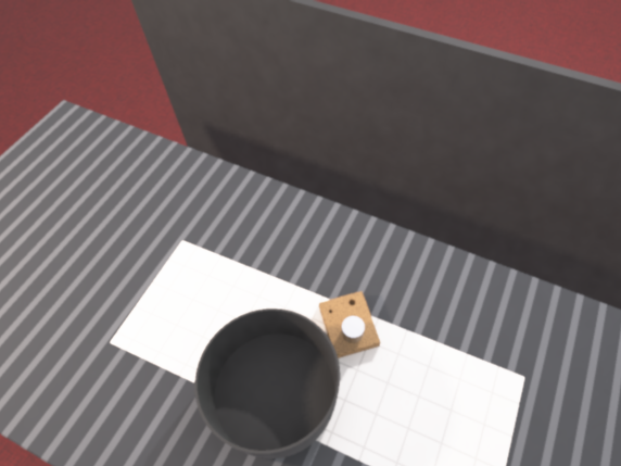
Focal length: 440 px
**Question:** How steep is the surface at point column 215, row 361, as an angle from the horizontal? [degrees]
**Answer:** 88°.

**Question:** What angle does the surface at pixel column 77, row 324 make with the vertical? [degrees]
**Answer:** 90°.

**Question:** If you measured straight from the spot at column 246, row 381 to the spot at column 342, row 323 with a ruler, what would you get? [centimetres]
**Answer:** 16.9 cm.

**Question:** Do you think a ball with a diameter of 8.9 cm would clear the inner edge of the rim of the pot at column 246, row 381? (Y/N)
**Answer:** Y.

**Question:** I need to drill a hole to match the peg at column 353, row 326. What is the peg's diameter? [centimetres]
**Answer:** 3.3 cm.

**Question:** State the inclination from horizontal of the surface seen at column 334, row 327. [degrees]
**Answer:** 0°.

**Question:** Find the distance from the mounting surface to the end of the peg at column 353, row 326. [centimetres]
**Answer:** 2.7 cm.

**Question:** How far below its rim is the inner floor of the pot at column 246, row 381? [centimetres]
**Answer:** 8.7 cm.

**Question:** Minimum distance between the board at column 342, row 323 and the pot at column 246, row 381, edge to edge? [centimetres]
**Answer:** 0.9 cm.

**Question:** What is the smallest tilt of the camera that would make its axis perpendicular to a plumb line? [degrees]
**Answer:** 56°.

